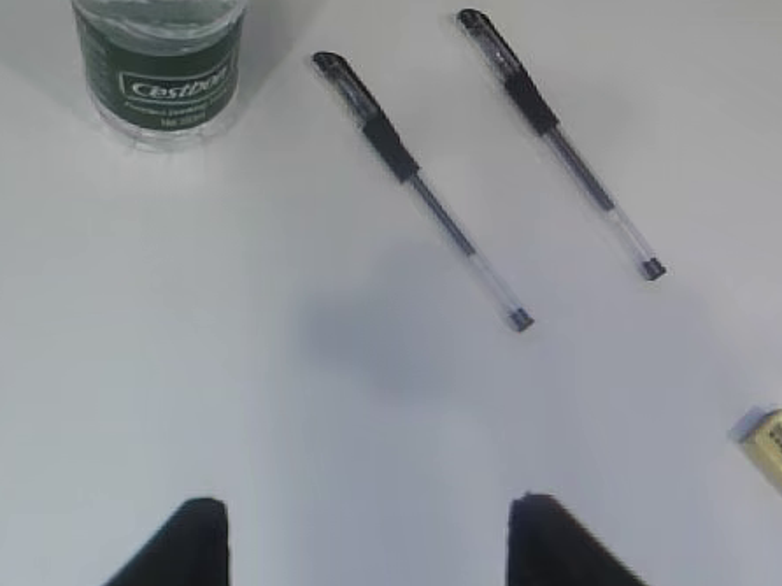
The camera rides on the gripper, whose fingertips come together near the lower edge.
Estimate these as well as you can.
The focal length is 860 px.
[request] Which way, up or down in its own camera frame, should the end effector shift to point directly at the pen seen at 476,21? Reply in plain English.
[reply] To face the pen seen at 476,21 head-on, the arm should shift in its camera frame up.
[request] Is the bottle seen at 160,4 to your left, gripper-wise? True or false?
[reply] True.
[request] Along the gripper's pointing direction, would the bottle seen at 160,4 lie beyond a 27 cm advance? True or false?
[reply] False.
